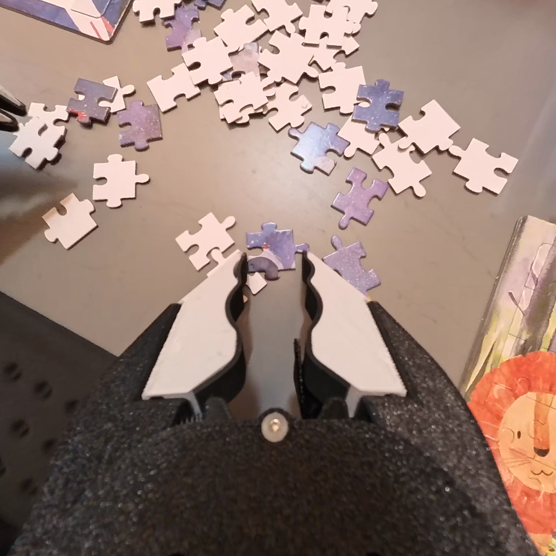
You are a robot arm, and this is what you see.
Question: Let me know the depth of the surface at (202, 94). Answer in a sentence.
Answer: Along the camera's viewing axis, the surface at (202, 94) is 171 millimeters out.

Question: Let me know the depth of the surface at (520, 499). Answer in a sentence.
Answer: Along the camera's viewing axis, the surface at (520, 499) is 133 millimeters out.

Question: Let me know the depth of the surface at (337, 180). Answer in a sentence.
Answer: Along the camera's viewing axis, the surface at (337, 180) is 160 millimeters out.

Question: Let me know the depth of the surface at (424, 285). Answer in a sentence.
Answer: Along the camera's viewing axis, the surface at (424, 285) is 149 millimeters out.

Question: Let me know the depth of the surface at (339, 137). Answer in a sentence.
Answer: Along the camera's viewing axis, the surface at (339, 137) is 161 millimeters out.

